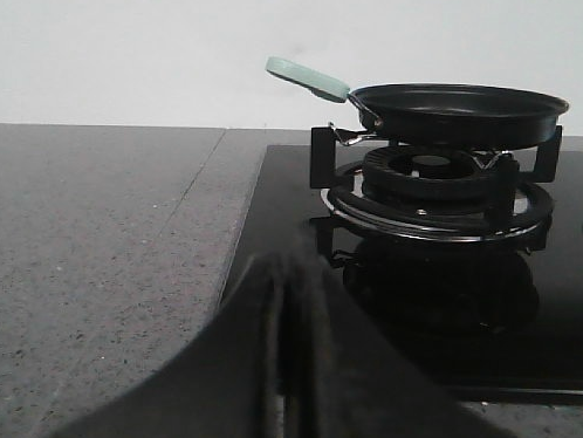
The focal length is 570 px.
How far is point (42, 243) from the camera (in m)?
0.403
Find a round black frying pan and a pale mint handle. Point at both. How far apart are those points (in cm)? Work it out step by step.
Round black frying pan: at (471, 117), depth ≈ 38.1 cm
Pale mint handle: at (324, 86), depth ≈ 40.8 cm
Offset in the image plane ≈ 9.8 cm
Depth offset = 40.8 - 38.1 = 2.7 cm
Distance = sqrt(offset in the image plane^2 + depth offset^2) = sqrt(9.8^2 + 2.7^2) = 10.2 cm
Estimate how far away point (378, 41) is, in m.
0.708
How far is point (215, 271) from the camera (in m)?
0.364
